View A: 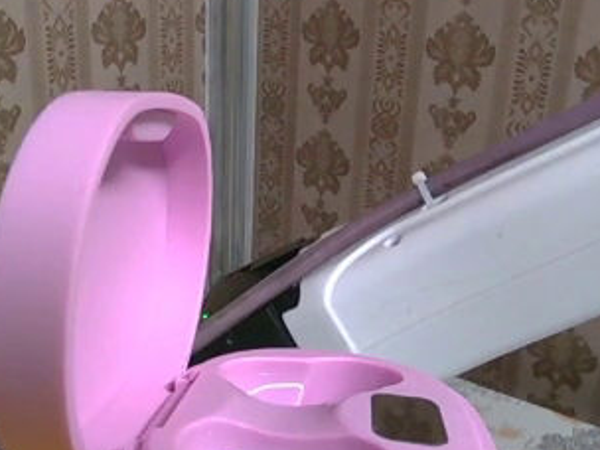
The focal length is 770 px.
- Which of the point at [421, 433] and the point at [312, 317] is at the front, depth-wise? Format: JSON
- {"result": "point at [421, 433]"}
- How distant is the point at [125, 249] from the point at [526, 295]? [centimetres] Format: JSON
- {"result_cm": 17.2}
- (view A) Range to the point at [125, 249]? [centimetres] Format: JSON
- {"result_cm": 9.9}
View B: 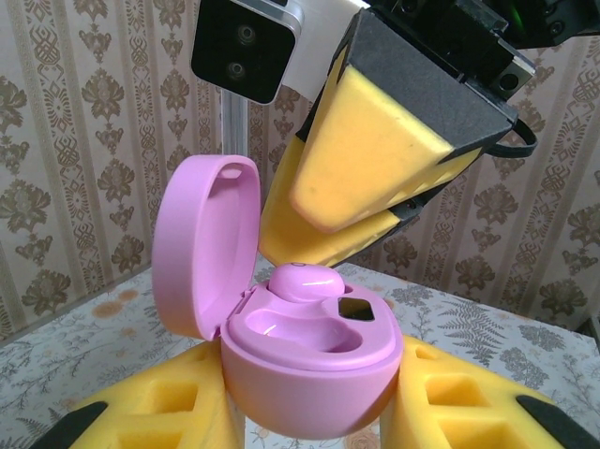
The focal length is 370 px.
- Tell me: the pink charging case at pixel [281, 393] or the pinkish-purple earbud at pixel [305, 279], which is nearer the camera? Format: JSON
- {"result": "pink charging case"}
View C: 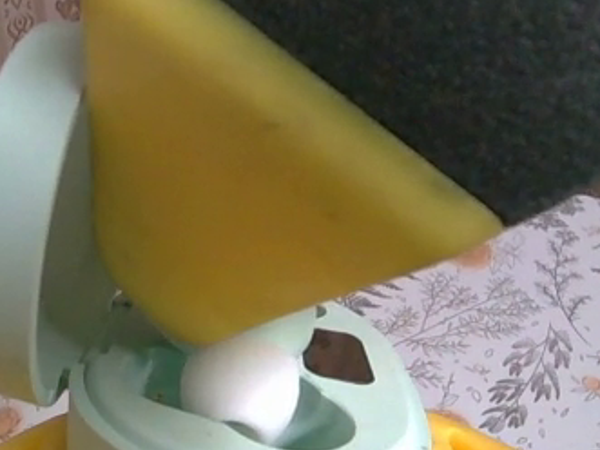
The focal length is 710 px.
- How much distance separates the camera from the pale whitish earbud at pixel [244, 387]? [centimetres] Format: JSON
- {"result_cm": 6.6}
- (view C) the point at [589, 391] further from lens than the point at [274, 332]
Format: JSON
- {"result": true}
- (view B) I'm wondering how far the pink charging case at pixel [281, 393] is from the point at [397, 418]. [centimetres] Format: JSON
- {"result_cm": 2.1}
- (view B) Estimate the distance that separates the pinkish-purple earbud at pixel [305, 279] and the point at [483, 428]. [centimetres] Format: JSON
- {"result_cm": 5.1}
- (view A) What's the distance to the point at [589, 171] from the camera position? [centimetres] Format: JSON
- {"result_cm": 22.8}
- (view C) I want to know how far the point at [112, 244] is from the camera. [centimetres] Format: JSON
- {"result_cm": 6.5}
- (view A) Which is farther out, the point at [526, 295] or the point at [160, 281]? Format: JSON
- {"result": "point at [526, 295]"}
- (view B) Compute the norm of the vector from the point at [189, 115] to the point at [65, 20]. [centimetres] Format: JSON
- {"result_cm": 25.4}
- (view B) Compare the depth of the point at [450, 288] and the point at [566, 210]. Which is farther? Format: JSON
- {"result": "point at [450, 288]"}
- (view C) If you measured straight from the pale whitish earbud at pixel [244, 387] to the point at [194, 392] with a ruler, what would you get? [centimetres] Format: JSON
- {"result_cm": 0.5}
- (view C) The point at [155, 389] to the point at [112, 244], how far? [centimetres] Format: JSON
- {"result_cm": 1.6}
